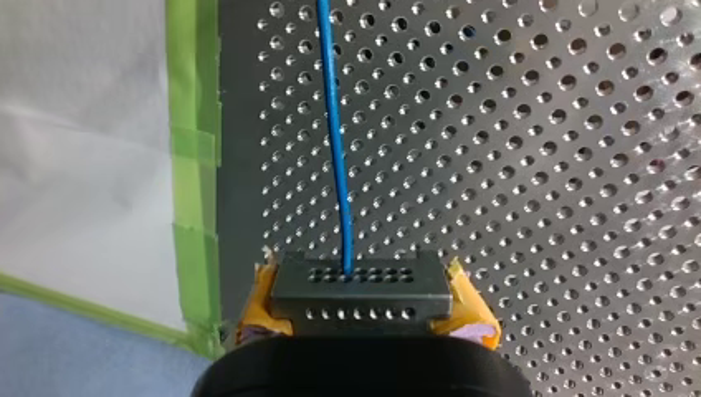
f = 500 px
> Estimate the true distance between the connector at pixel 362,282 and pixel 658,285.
11.1 inches
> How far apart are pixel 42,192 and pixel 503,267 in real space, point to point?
16.6 inches
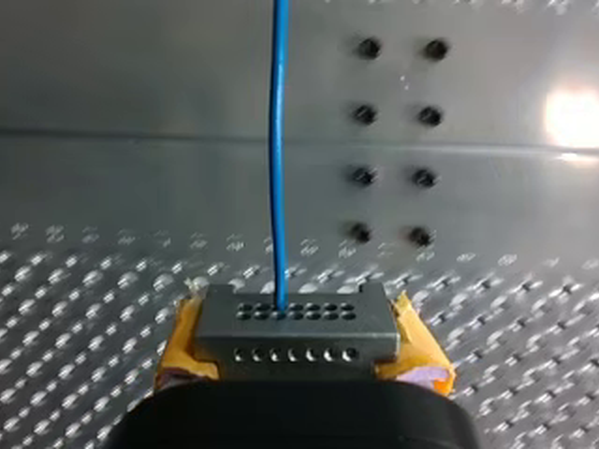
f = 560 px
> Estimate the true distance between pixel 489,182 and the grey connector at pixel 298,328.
7.6 inches
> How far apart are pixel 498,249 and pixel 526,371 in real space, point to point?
2.7 inches
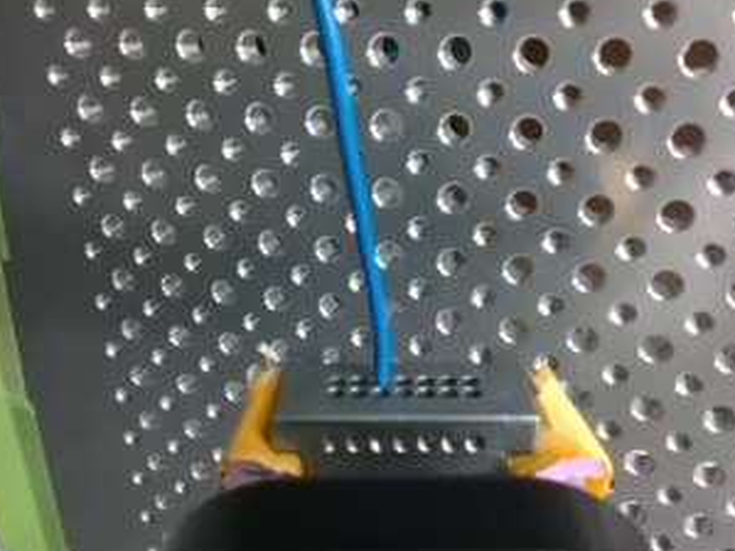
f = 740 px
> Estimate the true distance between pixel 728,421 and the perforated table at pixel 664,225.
2.5 inches
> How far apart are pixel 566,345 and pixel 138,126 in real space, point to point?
5.9 inches
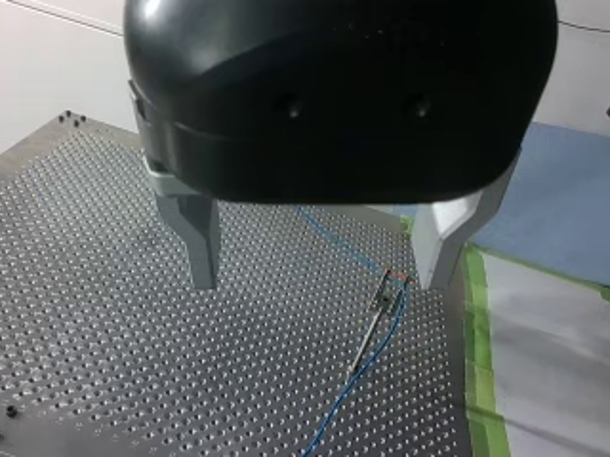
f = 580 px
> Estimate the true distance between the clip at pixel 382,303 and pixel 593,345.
15.1 inches
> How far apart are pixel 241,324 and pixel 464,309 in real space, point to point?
15.1 inches
